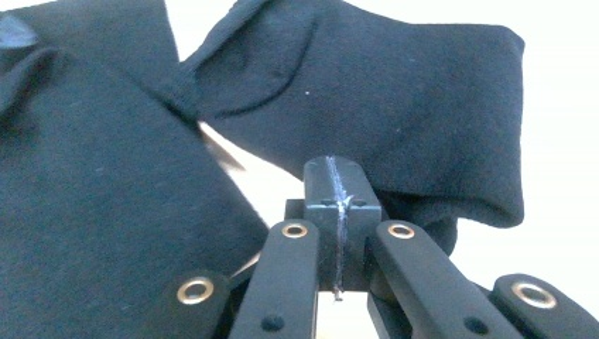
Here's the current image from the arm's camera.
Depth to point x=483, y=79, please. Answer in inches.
3.9
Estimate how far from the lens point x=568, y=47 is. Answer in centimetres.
14.0
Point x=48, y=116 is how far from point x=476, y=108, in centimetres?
14.3
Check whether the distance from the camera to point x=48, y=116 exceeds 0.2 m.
No.
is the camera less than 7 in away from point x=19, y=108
Yes.
